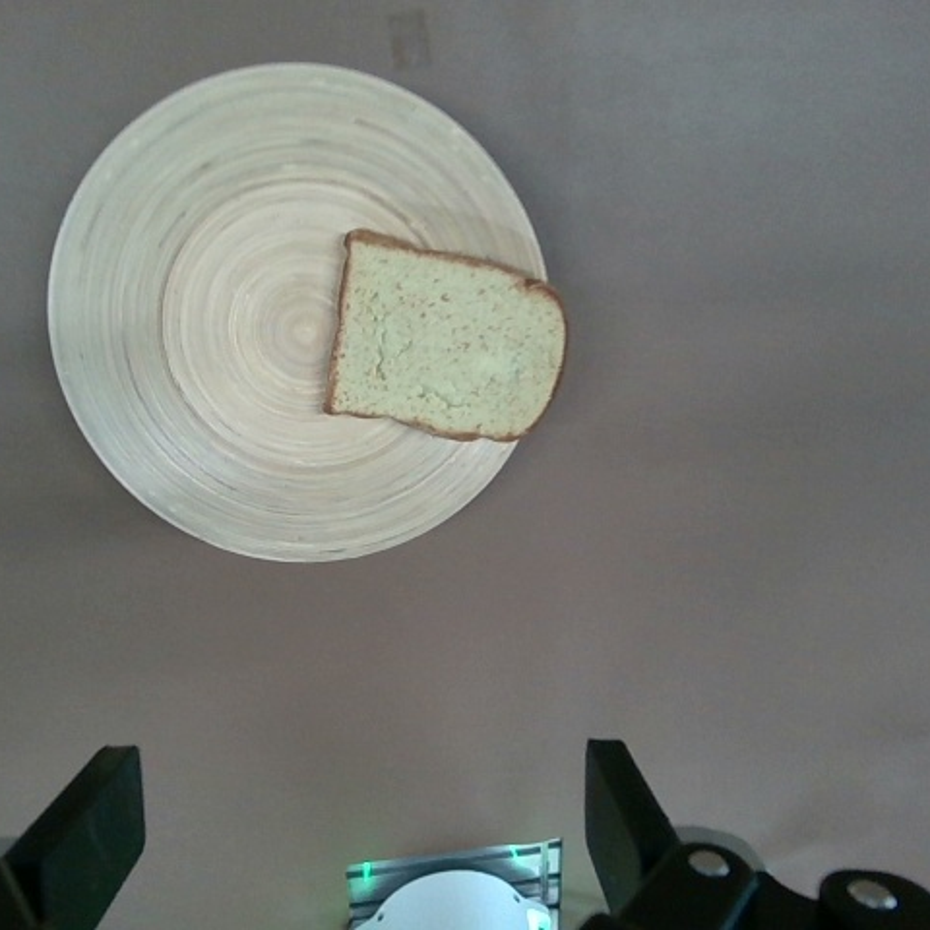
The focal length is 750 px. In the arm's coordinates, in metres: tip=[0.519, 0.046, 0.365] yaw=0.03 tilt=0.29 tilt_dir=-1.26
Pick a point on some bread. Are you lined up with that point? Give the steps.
Bread: pixel (450, 340)
Going straight down, the gripper lands at: (352, 381)
Offset right in the picture ≈ 0.061 m
Offset up in the picture ≈ 0.028 m
Picture right, in the arm's axes = (cos(yaw), sin(yaw)) = (cos(0.03), sin(0.03)) = (1.000, 0.030)
Picture up, in the arm's axes = (-sin(yaw), cos(yaw)) = (-0.030, 1.000)
Move = offset right × picture right + offset up × picture up = 0.061 × (1.000, 0.030) + 0.028 × (-0.030, 1.000) = (0.060, 0.030) m
New position = tip + move = (0.519, 0.046) + (0.060, 0.030) = (0.579, 0.076) m
Distance to move = √(0.060² + 0.030²) = 0.067 m
Lined up (within 0.02 m)? 0.067 ≥ 0.02, so no
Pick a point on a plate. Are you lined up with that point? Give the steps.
Plate: pixel (200, 243)
Going straight down, the gripper lands at: (352, 381)
Offset right in the picture ≈ -0.089 m
Offset up in the picture ≈ 0.088 m
Picture right, in the arm's axes = (cos(yaw), sin(yaw)) = (cos(0.03), sin(0.03)) = (1.000, 0.030)
Picture up, in the arm's axes = (-sin(yaw), cos(yaw)) = (-0.030, 1.000)
Move = offset right × picture right + offset up × picture up = -0.089 × (1.000, 0.030) + 0.088 × (-0.030, 1.000) = (-0.092, 0.085) m
New position = tip + move = (0.519, 0.046) + (-0.092, 0.085) = (0.427, 0.131) m
Distance to move = √((-0.092)² + 0.085²) = 0.125 m
Lined up (within 0.02 m)? 0.125 ≥ 0.02, so no
